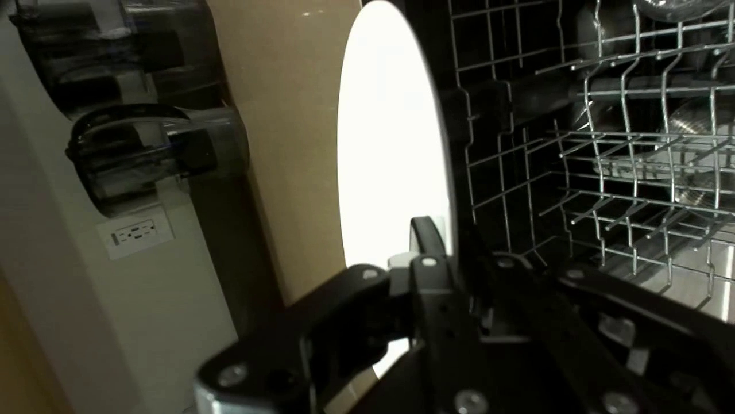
In terms of distance from the camera, by what margin does the spot at pixel x=516, y=96 exceed the spot at pixel x=246, y=380, in mm?
~427mm
Is the spot at pixel x=444, y=61 more than 1000mm from where the picture was taken?
no
When you look at this picture and think about how far things are from the camera, which would you say is nearer, the spot at pixel x=464, y=168 or the spot at pixel x=145, y=45?
the spot at pixel x=464, y=168
distance camera the spot at pixel x=507, y=363
(in mm)
~90mm
depth of the spot at pixel x=260, y=114
(in mm)
~648mm
